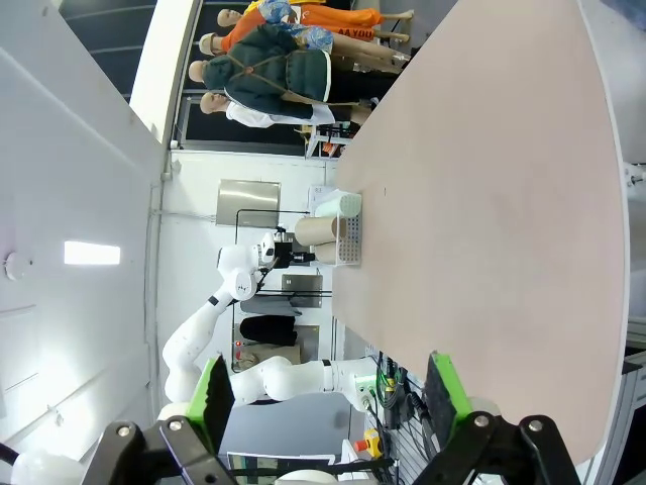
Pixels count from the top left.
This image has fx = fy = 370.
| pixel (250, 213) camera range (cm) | 446 |
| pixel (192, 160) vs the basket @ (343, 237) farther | pixel (192, 160) |
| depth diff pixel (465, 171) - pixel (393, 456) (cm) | -54 |
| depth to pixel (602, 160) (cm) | 24 |
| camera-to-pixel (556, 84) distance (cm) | 28 |
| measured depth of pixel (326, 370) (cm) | 116 |
